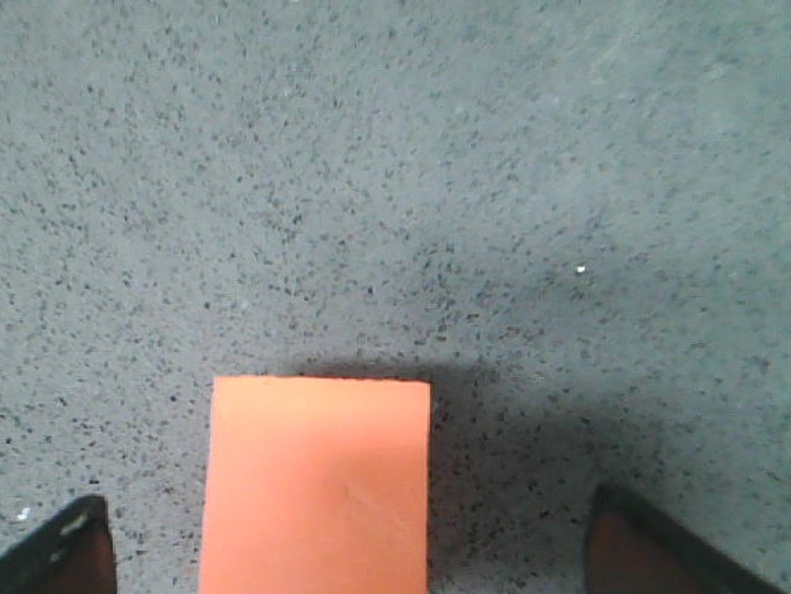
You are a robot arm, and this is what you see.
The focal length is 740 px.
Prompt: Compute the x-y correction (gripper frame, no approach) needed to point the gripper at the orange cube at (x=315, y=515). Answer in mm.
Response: The gripper should go 12 millimetres left and 39 millimetres down.

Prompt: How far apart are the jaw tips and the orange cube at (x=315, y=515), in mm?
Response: 78 millimetres, roughly.

